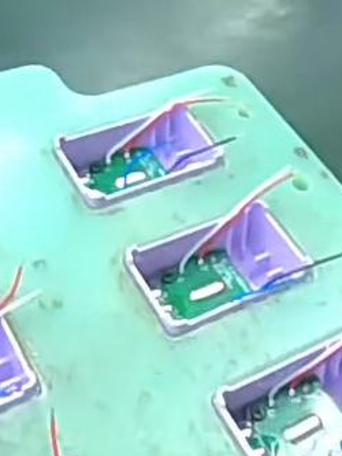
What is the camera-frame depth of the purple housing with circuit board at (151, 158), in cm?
16.8
